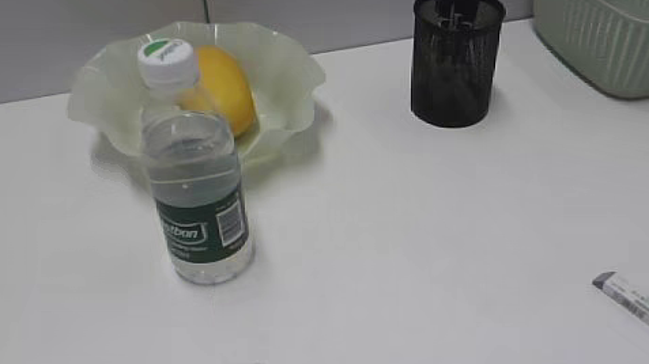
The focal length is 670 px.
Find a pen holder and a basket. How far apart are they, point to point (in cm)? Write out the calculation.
Pen holder: pixel (453, 55), depth ~ 58.6 cm
Basket: pixel (626, 16), depth ~ 61.8 cm
Offset across the image ~ 16.6 cm
Depth offset = 61.8 - 58.6 = 3.2 cm
Straight-line distance = sqrt(offset across the image**2 + depth offset**2) = sqrt(16.6**2 + 3.2**2) = 16.9 cm
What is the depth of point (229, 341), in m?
0.448
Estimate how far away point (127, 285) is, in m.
0.479
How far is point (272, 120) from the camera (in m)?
0.622
